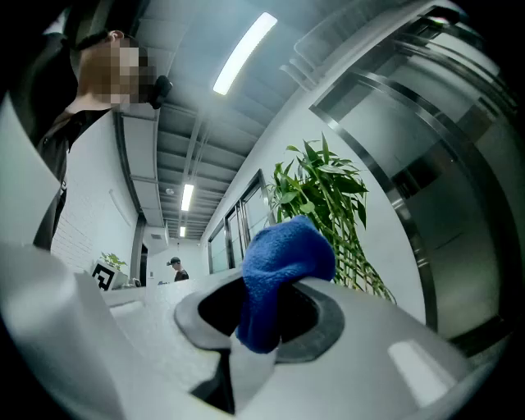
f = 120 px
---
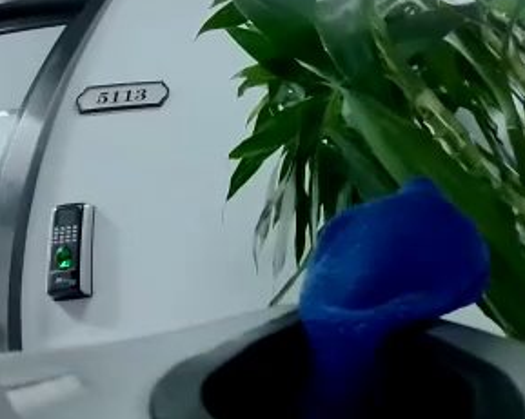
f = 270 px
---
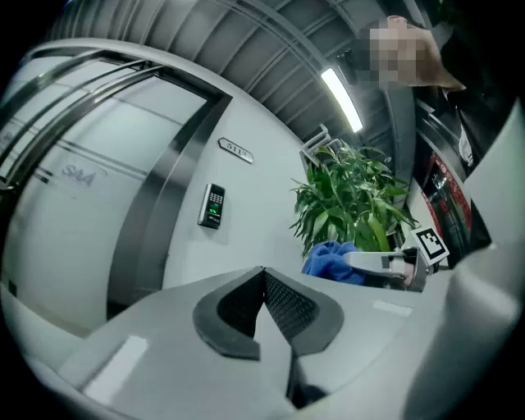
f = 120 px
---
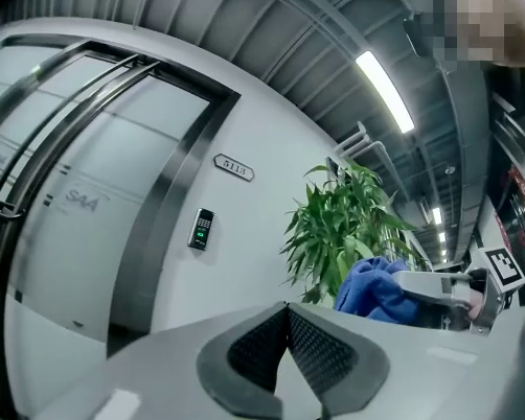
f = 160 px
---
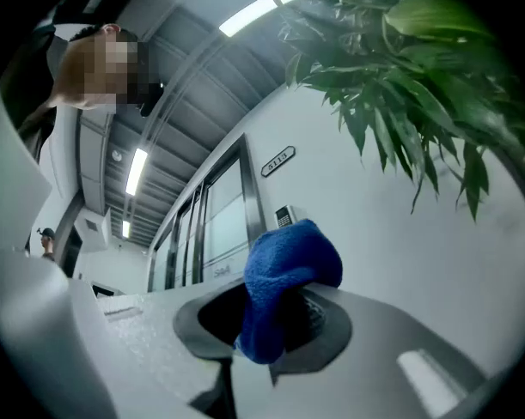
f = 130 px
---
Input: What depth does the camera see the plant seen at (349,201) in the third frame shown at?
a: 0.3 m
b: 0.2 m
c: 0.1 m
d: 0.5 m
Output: d
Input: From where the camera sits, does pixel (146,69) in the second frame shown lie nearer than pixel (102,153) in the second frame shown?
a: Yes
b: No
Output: b
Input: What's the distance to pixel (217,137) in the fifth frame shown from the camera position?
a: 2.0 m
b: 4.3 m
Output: a
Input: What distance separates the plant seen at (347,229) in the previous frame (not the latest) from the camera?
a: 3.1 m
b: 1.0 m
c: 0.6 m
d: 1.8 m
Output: c
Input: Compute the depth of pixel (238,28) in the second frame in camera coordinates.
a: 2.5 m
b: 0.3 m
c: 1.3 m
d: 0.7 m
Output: b
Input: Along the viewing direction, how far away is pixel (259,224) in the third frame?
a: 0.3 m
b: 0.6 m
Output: b
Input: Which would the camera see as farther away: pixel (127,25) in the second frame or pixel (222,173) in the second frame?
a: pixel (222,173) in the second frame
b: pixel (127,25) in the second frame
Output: b
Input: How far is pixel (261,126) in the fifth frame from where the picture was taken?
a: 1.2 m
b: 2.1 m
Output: a
